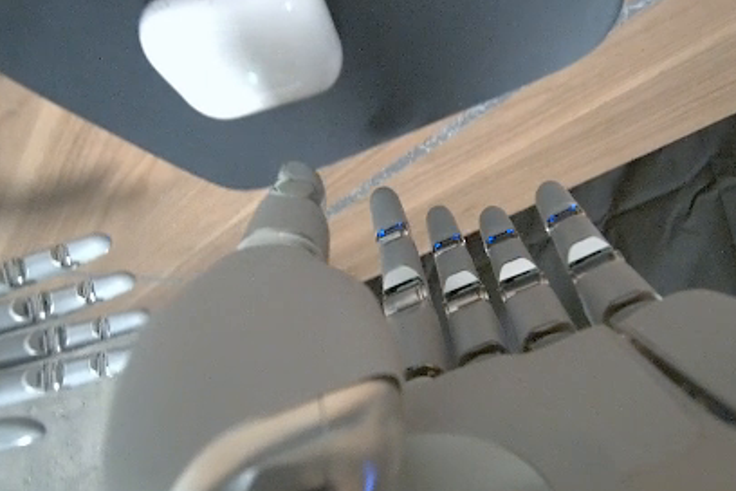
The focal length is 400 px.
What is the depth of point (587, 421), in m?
0.058
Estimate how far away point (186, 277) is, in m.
0.577
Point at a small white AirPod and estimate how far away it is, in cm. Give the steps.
Location: (239, 33)
Edges: (156, 69), (328, 15)
Span in pixels = √((328 − 156)² + (69 − 15)²) = 180 px
Real span ≈ 5.8 cm
Depth = focal length × real span / span in pixels = 400 × 5.8 / 180 = 12.9 cm
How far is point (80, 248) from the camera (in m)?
0.267
